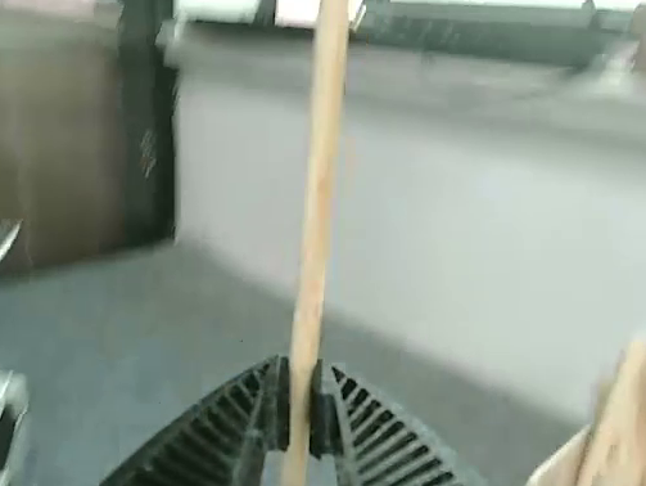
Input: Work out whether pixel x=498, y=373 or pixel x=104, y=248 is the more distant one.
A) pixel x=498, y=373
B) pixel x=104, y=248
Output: B)
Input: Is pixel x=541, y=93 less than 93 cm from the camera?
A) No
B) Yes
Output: B)
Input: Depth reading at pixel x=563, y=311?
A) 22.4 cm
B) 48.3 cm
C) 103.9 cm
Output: B)
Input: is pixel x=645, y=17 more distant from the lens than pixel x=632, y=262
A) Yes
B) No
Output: B)
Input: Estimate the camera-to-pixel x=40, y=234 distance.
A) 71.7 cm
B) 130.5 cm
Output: A)
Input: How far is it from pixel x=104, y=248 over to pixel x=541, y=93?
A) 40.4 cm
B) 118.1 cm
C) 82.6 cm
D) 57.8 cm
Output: D)
